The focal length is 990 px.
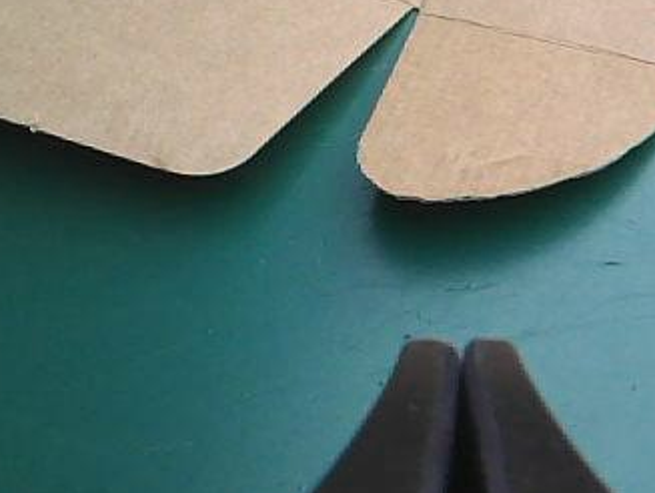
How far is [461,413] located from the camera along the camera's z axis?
0.338 ft

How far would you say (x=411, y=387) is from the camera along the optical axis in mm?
107

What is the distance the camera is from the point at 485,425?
0.321 ft

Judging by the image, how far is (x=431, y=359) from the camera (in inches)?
4.51

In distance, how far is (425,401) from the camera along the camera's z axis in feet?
0.335
